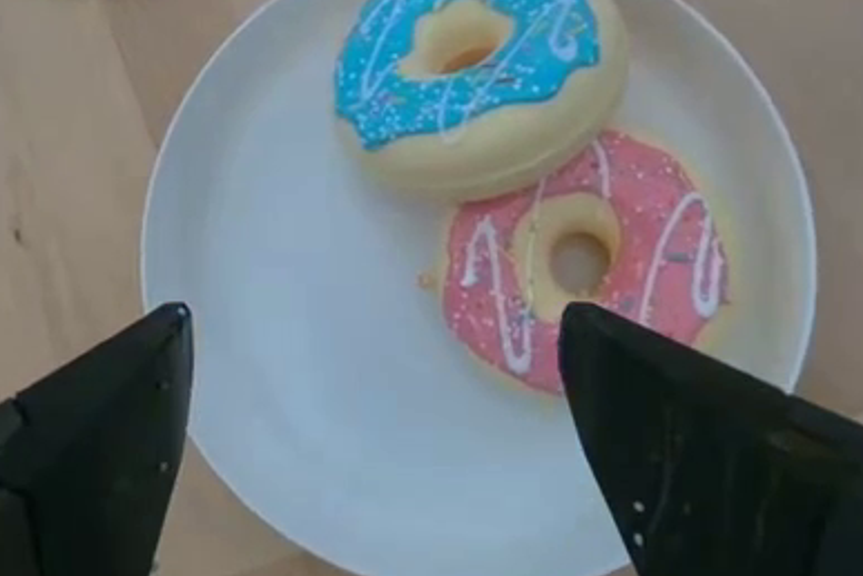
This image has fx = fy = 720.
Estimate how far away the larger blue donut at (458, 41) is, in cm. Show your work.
Physical size ≈ 6.9 cm
Edge pixels: (336, 80), (587, 1)
Size in the image = √((587 - 336)² + (80 - 1)²) = 263 px
Depth = focal length × physical size / size in the image = 720 × 6.9 / 263 = 18.9 cm
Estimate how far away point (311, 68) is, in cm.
24.4
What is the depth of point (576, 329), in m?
0.107
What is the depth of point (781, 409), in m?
0.073
